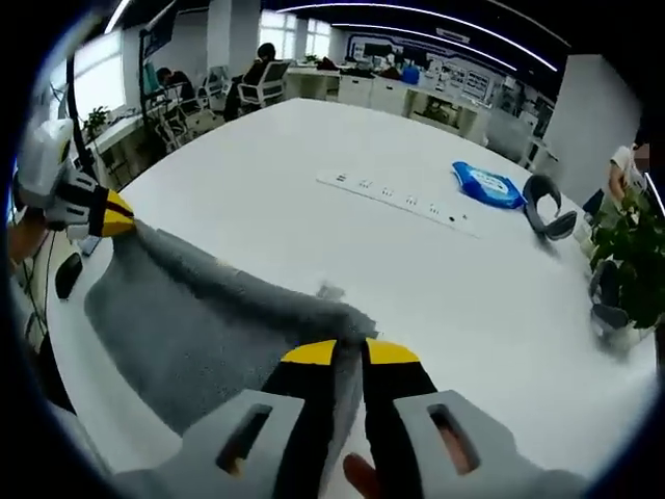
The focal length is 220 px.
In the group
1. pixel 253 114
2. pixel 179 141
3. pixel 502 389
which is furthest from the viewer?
pixel 179 141

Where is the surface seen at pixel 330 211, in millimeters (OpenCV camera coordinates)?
(-18, -45, 310)

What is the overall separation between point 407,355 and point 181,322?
0.22m

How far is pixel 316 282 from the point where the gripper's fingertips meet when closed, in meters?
0.11

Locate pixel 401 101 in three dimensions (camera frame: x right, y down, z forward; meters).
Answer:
(0.650, -1.595, 2.045)

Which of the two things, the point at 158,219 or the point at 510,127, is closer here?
the point at 158,219

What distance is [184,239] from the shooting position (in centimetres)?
24.7

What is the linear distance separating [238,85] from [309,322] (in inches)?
116.48

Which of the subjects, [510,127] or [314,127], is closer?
[314,127]

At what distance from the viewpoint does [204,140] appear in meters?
0.48

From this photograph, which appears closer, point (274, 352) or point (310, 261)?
point (274, 352)

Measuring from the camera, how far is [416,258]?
0.876 ft

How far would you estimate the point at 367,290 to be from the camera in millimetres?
231

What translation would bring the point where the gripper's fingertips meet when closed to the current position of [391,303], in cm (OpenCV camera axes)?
(3.9, 0.8, 9.5)

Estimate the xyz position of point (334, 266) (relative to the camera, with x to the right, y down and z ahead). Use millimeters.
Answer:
(-11, 27, 247)

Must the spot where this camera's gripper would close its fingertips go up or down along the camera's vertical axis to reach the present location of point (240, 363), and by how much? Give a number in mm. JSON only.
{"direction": "down", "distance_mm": 53}

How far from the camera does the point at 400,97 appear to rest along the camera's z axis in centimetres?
201.6

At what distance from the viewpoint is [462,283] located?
24.7 cm

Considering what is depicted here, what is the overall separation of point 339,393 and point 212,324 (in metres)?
0.14

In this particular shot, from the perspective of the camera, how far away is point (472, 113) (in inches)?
77.32

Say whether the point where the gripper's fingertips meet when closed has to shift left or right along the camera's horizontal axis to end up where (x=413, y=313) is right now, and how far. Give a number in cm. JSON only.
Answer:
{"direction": "right", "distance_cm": 6.2}

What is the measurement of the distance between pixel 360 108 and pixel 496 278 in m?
0.78

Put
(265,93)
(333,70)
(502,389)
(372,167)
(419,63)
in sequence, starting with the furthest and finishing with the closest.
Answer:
(419,63) → (333,70) → (265,93) → (372,167) → (502,389)

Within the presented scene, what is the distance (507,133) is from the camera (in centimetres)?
162.1

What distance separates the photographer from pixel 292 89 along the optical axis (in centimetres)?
253.9

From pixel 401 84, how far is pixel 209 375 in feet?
9.36

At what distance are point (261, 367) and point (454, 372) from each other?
7.27 inches
